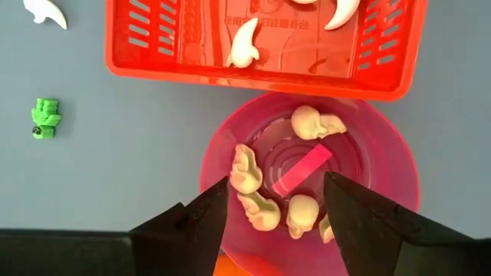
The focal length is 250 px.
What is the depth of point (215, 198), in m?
0.079
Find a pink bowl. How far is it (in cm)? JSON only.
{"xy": [372, 157], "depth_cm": 16.3}
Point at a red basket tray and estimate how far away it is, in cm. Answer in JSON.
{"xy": [169, 35], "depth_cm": 17.1}
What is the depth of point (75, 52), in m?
0.199
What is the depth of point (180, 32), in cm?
17.7
